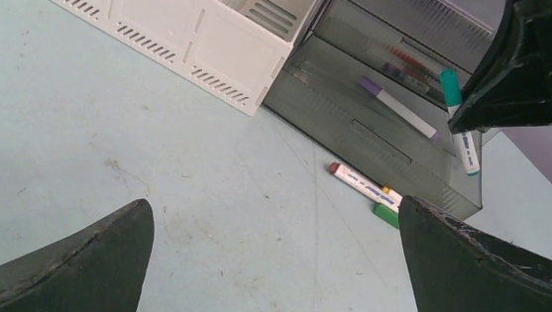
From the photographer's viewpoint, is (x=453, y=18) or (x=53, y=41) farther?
(x=453, y=18)

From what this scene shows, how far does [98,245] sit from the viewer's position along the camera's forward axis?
0.10 metres

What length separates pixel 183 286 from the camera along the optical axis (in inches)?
11.14

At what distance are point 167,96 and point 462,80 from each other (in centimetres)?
31.1

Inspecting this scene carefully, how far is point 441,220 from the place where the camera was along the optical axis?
0.379 ft

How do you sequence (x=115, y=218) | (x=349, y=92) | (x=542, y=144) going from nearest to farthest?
(x=115, y=218) → (x=349, y=92) → (x=542, y=144)

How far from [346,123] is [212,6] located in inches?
6.40

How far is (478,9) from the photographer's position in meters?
0.55

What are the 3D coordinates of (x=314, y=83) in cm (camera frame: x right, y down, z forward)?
(4.6, -8.7, 51.2)

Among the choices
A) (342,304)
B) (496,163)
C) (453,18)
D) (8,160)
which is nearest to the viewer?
(8,160)

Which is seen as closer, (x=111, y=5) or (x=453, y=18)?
(x=111, y=5)

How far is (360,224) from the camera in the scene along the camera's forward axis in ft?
1.30

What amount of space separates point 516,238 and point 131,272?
0.50 meters

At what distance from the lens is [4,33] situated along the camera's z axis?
0.35m

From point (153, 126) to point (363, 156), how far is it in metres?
0.20

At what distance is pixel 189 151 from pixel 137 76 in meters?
0.09

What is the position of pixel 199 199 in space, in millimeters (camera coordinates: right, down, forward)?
(-60, 34, 334)

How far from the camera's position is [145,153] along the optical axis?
0.34 m

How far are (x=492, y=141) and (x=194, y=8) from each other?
48.9cm

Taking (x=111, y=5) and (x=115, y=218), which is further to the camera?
(x=111, y=5)

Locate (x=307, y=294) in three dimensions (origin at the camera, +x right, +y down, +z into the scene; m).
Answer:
(0.024, 0.105, 0.322)

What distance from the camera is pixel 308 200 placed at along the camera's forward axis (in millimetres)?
386

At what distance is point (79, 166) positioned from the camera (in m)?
0.31
